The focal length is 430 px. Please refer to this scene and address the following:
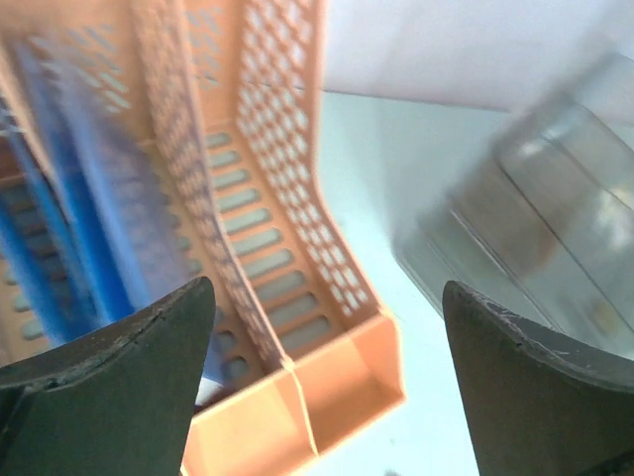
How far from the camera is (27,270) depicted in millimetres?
323

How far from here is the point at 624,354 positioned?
0.268 metres

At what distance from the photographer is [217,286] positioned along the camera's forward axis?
1.188 feet

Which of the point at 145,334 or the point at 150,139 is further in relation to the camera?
the point at 150,139

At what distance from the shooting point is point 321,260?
1.202 feet

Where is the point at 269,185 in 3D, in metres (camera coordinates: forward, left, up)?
(0.411, 0.045, 0.050)

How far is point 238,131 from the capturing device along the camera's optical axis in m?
0.429

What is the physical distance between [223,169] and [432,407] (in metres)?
0.294

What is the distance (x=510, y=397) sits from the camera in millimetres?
93

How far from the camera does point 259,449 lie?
307 mm

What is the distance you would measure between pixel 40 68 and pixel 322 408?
1.044 feet

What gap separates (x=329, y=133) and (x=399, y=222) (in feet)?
0.419

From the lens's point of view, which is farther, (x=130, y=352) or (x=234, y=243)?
(x=234, y=243)

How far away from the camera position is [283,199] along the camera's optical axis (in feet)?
1.289

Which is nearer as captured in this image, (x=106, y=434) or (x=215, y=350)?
(x=106, y=434)

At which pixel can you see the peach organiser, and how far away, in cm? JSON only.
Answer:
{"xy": [277, 149], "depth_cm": 36.4}

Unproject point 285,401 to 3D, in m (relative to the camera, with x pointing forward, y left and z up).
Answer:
(0.309, 0.022, -0.118)

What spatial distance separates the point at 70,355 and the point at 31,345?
0.285m
